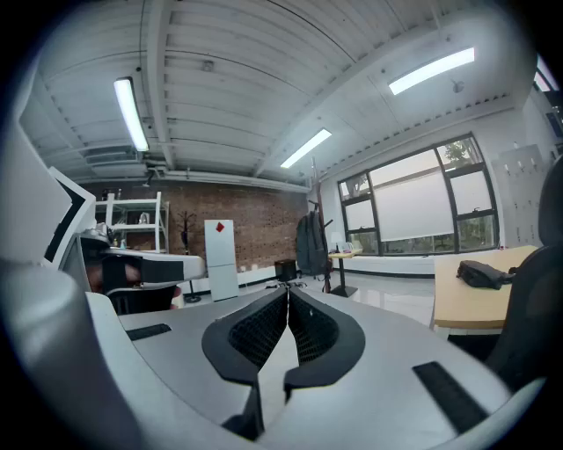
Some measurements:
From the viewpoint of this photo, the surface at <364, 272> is 2.78 metres away.
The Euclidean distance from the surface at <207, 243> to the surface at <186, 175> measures 1.44 metres.
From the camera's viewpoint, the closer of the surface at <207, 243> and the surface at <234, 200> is the surface at <207, 243>.
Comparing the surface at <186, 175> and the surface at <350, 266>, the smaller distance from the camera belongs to the surface at <186, 175>.
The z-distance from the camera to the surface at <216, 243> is 2.13 metres.
